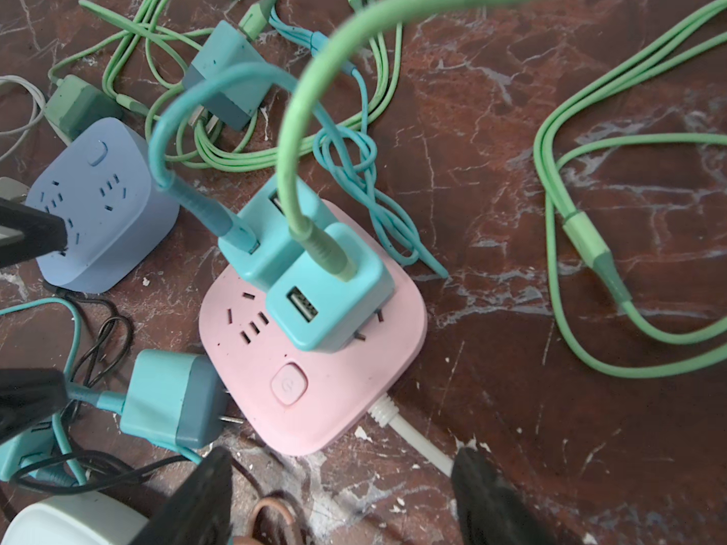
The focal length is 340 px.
How far ahead along the tool axis is the pink socket at pixel (338, 407) from the TCP? Use millimetres. Tell me briefly.
46 mm.

I'm teleoperating. How do I nudge the gripper in its own frame to get to the blue socket at pixel (100, 208)? Use millimetres. Tell me briefly.
Travel 151 mm to the left, 18 mm up and 155 mm forward.

aim check on the pink socket at pixel (338, 407), tolerance 50 mm
Write 1 for yes and 0 for no.
1

